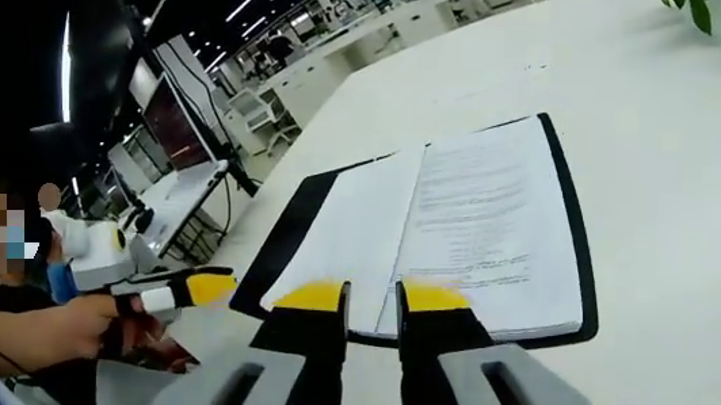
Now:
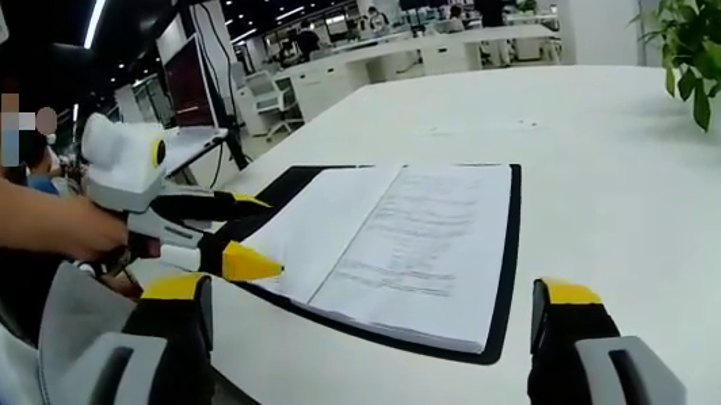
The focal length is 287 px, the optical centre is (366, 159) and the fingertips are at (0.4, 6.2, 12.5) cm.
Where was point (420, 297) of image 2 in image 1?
[498, 289]
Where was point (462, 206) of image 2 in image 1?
[506, 174]
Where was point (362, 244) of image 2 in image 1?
[414, 247]
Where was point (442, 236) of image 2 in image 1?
[497, 213]
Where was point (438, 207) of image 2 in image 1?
[481, 183]
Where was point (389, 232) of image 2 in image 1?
[438, 224]
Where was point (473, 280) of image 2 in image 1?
[549, 254]
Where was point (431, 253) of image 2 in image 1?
[494, 237]
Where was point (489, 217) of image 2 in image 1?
[539, 178]
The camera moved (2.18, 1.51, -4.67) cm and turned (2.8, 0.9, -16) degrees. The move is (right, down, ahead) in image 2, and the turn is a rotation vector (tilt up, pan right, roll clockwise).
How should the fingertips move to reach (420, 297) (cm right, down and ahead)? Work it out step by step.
Match in image 1: (498, 289)
Lens distortion: too large to triangulate
Depth ~ 24.8 cm
Right of the camera ~ 5.2 cm
Down from the camera ~ 13.2 cm
Offset = (right, down, depth) - fingertips = (5.2, 13.2, 24.8) - (0.4, 6.2, 12.5) = (4.8, 7.0, 12.3) cm
Between the fingers? no
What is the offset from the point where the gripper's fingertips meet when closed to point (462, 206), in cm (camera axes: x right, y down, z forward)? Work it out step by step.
Match in image 1: (506, 174)
Lens distortion: too large to triangulate
Depth ~ 35.5 cm
Right of the camera ~ 12.6 cm
Down from the camera ~ 6.1 cm
Offset = (right, down, depth) - fingertips = (12.6, 6.1, 35.5) - (0.4, 6.2, 12.5) = (12.2, -0.1, 23.0) cm
Between the fingers? no
